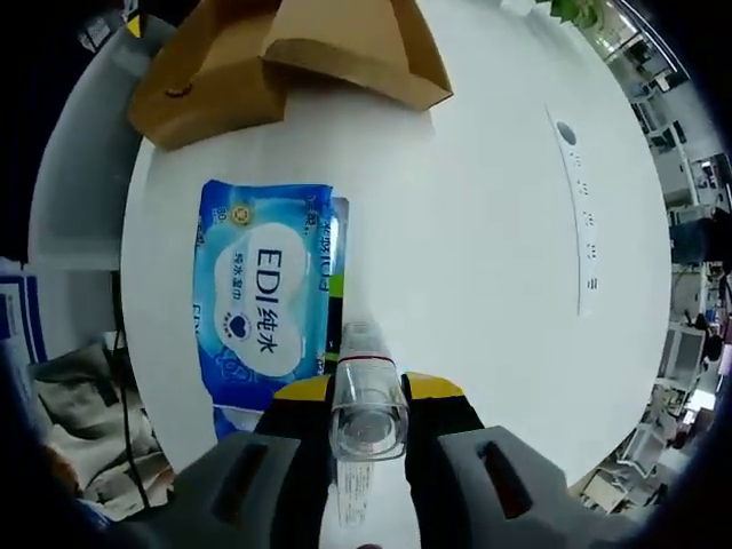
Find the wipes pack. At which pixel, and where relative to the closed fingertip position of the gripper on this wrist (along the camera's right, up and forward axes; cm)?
(262, 307), offset (-8.4, 3.0, 2.7)

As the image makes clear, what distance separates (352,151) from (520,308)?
21.9cm

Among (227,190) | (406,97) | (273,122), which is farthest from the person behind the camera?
(273,122)

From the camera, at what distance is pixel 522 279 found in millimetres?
202

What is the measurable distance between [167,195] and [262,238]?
0.161 meters

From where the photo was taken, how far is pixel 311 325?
0.514 ft

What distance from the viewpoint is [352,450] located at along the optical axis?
6.5 centimetres

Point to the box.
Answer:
(286,52)

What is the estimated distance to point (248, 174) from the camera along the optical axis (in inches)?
7.53

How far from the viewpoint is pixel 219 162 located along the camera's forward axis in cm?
19.0

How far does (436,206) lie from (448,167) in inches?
1.68

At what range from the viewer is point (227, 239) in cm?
15.4

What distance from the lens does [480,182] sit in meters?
0.201

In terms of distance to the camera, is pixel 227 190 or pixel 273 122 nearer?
pixel 227 190

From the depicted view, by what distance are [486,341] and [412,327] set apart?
0.251 ft

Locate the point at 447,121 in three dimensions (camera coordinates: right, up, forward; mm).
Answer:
(82, 151, 201)

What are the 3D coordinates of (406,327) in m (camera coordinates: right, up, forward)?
(0.033, -0.048, 0.196)

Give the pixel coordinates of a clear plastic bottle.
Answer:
[366, 418]

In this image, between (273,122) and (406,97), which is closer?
(406,97)

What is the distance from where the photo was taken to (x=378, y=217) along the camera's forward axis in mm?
196
